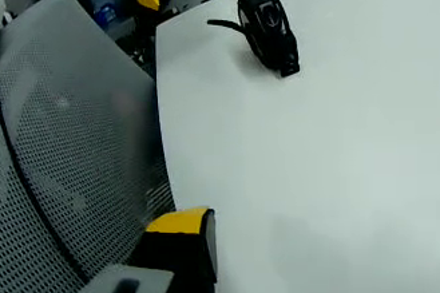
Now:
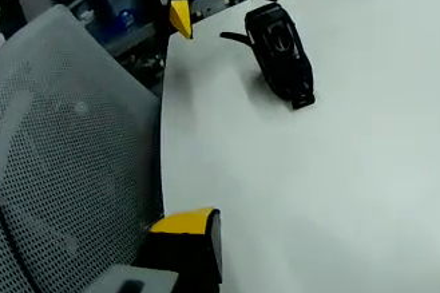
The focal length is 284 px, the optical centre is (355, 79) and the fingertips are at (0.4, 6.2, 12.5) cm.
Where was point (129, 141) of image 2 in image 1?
[130, 116]
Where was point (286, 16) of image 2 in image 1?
out of view
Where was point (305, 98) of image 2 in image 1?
[292, 66]
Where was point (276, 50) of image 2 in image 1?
[267, 25]
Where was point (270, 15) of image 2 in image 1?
out of view
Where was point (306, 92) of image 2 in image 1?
[293, 62]
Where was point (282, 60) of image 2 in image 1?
[272, 36]
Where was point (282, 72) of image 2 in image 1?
[272, 46]
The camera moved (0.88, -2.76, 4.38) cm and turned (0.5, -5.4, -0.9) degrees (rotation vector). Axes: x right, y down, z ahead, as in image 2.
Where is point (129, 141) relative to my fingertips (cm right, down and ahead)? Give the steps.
Same point in image 1: (130, 116)
Lens distortion: too large to triangulate
Depth ≈ 22.9 cm
Right of the camera ≈ -24.4 cm
Down from the camera ≈ 6.6 cm
Offset = (right, down, depth) − fingertips = (-24.4, 6.6, 22.9) − (0.4, 6.2, 12.5) = (-24.8, 0.4, 10.4) cm
Would closing now pinch that exact spot? no
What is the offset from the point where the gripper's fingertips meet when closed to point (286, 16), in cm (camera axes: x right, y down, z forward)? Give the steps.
Same point in image 1: out of view, so can't triangulate
Depth ≈ 26.9 cm
Right of the camera ≈ -6.7 cm
Down from the camera ≈ -6.2 cm
Offset = (right, down, depth) − fingertips = (-6.7, -6.2, 26.9) − (0.4, 6.2, 12.5) = (-7.1, -12.4, 14.4) cm
Would closing now pinch that exact spot? no
